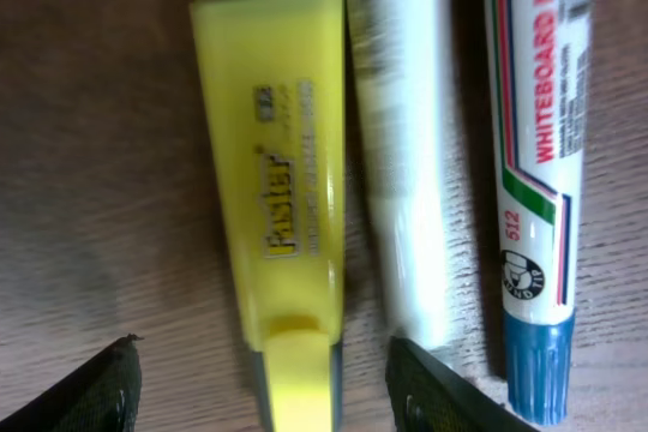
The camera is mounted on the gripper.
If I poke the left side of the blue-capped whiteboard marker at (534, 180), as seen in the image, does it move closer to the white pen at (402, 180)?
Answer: no
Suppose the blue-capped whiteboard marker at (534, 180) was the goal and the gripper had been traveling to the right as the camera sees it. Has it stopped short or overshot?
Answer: stopped short
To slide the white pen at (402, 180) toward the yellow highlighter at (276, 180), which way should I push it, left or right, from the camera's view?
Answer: left
